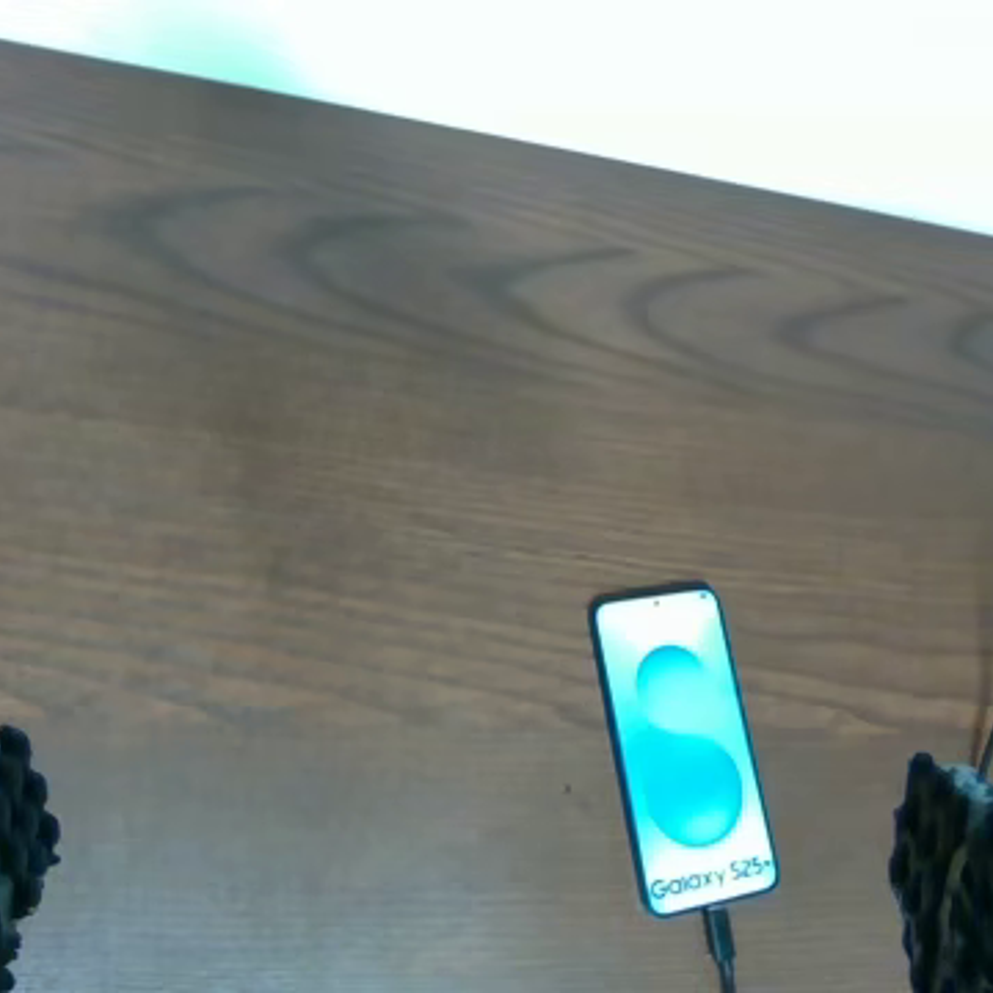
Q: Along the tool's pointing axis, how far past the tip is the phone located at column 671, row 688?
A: 30.8 cm
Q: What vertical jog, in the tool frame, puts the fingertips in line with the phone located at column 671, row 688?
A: Down 22.5 cm
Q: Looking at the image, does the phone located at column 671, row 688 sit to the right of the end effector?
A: Yes
